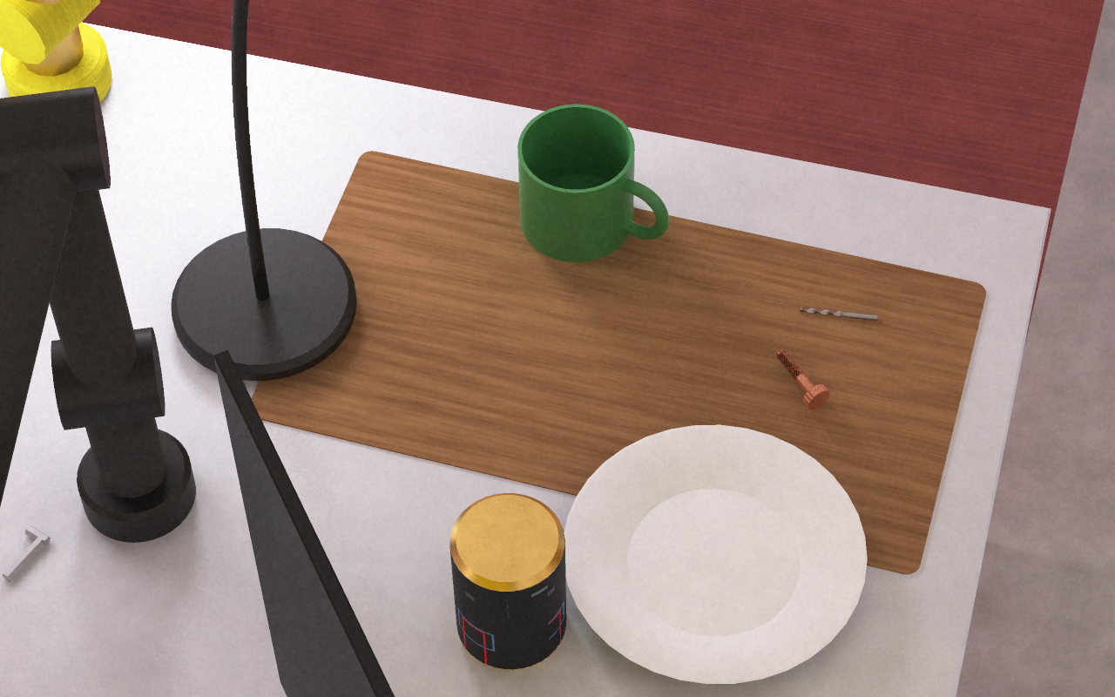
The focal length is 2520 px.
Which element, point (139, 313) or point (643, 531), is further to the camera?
point (139, 313)

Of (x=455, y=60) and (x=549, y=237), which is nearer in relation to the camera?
(x=549, y=237)

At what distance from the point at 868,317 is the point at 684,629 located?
0.980 feet

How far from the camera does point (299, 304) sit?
1.842 metres

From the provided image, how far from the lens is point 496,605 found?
1610 mm

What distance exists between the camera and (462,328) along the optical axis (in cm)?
185.0

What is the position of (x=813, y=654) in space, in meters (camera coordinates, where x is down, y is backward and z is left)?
(0.202, -1.662, -0.169)

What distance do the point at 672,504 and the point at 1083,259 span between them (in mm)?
1363

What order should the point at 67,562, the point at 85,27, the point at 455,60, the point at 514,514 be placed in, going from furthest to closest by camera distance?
the point at 455,60 > the point at 85,27 > the point at 67,562 > the point at 514,514

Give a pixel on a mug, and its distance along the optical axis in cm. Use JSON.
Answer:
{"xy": [577, 164], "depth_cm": 192.1}

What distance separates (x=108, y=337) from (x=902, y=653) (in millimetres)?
565

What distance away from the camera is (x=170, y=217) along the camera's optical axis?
191.7 cm

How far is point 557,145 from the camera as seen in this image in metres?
1.900

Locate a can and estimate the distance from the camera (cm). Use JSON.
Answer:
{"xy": [509, 580], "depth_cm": 159.4}

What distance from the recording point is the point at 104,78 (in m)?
1.976

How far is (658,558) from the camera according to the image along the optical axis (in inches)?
67.91

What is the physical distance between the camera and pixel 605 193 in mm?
1830

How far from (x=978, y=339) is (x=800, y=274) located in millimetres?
141

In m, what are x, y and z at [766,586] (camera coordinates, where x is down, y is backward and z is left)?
(0.162, -1.711, -0.142)
